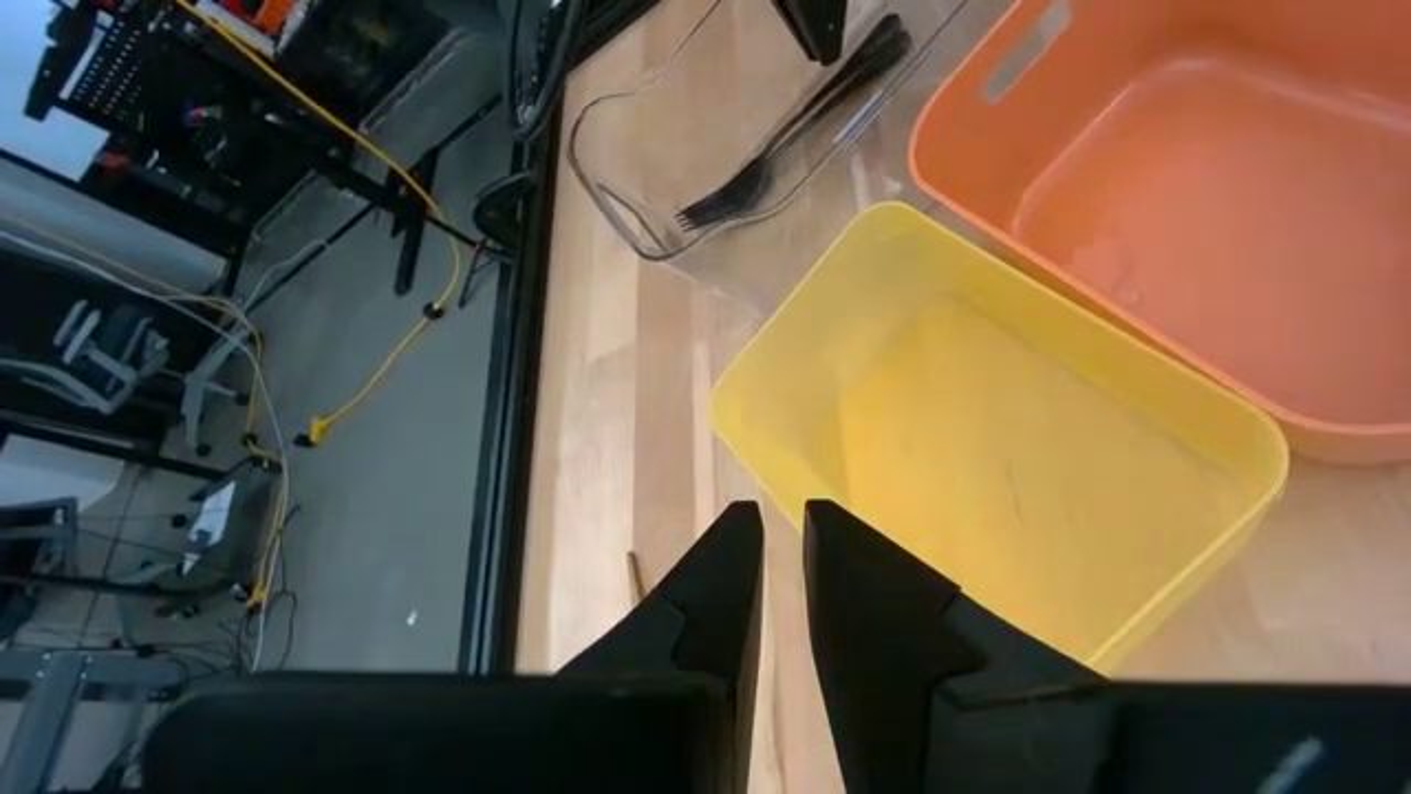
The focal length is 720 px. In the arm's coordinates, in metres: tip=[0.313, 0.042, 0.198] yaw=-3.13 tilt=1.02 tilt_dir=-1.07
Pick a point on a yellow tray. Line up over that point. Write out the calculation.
Yellow tray: at (995, 442)
Going straight down, the gripper lands at: (1091, 682)
Error right in the image ≈ -0.015 m
Error up in the image ≈ 0.098 m
Image right, in the arm's axes = (cos(yaw), sin(yaw)) = (cos(-3.13), sin(-3.13)) = (-1.000, -0.012)
Image up, in the arm's axes = (-sin(yaw), cos(yaw)) = (0.012, -1.000)
Move = error right · image right + error up · image up = -0.015 · (-1.000, -0.012) + 0.098 · (0.012, -1.000) = (0.016, -0.098) m
Goal = tip + move = (0.313, 0.042) + (0.016, -0.098) = (0.329, -0.056) m
Length of the move = √(0.016² + (-0.098)²) = 0.099 m
Lined up to begin with (within 0.02 m)? 0.099 ≥ 0.02, so no
